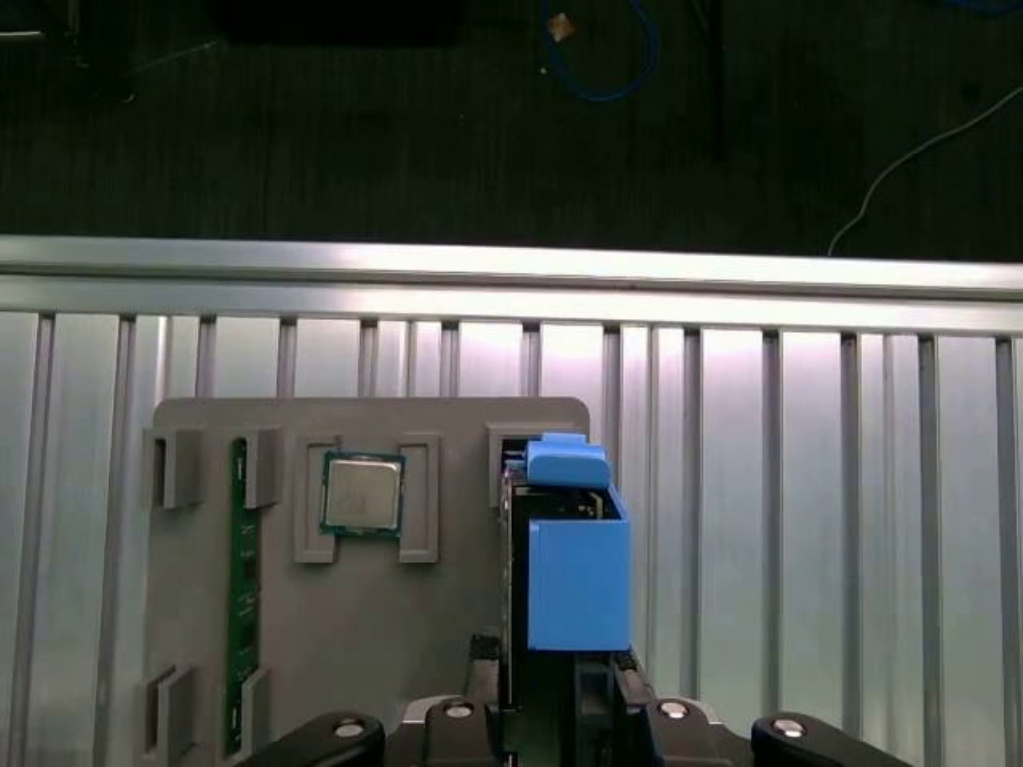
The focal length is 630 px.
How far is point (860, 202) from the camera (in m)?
1.164
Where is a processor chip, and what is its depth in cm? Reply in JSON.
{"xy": [360, 480], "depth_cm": 28.5}
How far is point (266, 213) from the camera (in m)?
1.138
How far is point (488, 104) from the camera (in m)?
1.152
